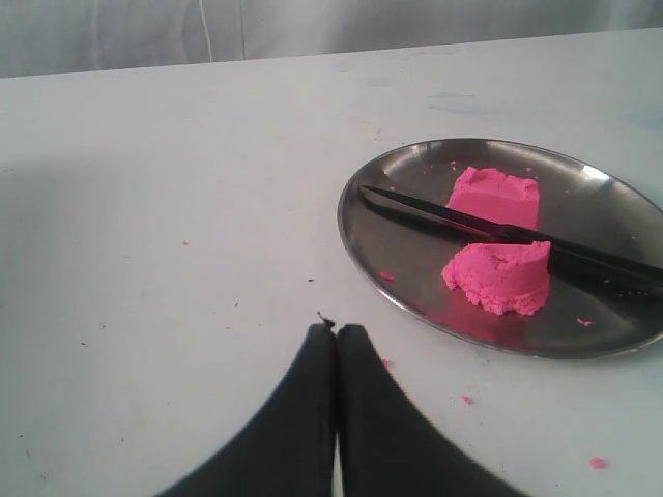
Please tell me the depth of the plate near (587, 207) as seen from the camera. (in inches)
I'd estimate 17.2 in.
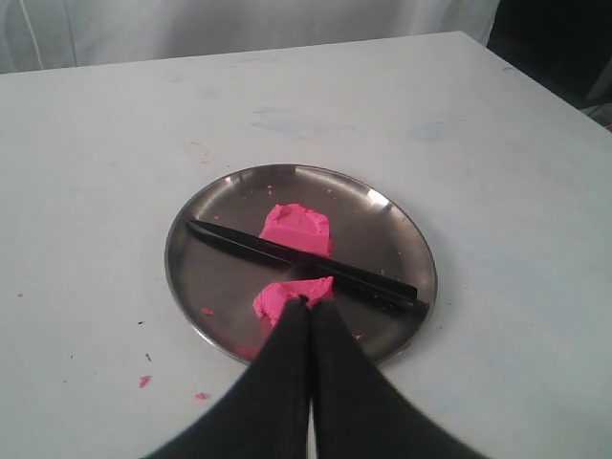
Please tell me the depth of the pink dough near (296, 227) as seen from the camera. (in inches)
I'd estimate 17.9 in.
